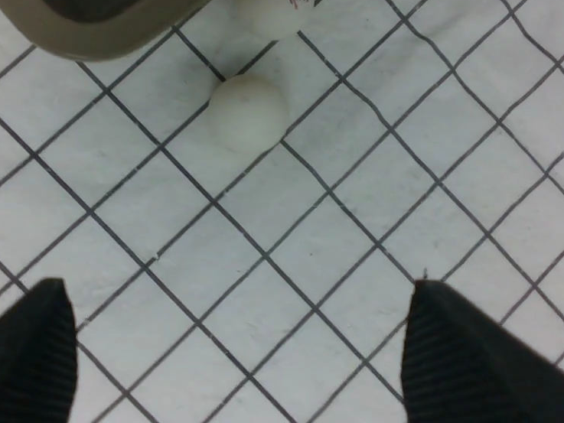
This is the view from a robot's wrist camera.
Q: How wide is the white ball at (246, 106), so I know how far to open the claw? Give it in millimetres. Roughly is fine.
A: 39
